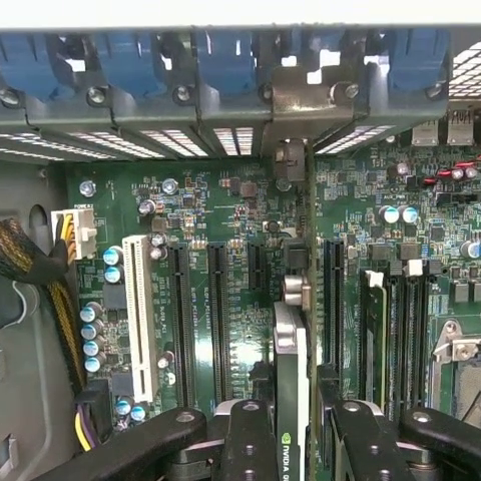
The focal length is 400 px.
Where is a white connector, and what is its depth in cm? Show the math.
Pixel: (135, 245)
Edges: (135, 235), (146, 401)
Size in the image = sqrt((146 - 135)**2 + (401 - 235)**2) = 166 px
Physical size ~ 8.6 cm
Distance = focal length * physical size / size in the image = 400 * 8.6 / 166 = 20.7 cm
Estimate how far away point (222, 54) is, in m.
0.081
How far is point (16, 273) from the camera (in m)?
0.140
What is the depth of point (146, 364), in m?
0.201
